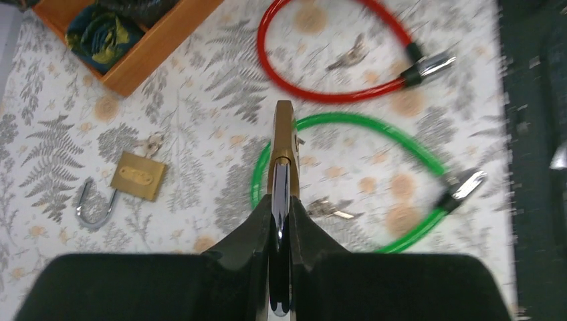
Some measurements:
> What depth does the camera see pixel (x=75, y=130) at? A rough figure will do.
~16 inches.
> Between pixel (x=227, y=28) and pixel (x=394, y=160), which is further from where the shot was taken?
Pixel (x=227, y=28).
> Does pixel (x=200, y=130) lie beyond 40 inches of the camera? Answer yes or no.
No.
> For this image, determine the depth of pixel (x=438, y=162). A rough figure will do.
~13 inches.
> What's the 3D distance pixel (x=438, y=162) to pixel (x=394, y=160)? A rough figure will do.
~2 inches.
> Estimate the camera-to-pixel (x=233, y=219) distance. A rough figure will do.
~14 inches.
